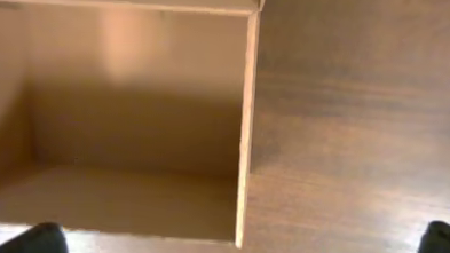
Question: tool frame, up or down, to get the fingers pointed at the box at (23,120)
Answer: Down

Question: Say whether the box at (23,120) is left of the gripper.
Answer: Yes

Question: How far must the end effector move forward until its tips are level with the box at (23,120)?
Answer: About 0.195m

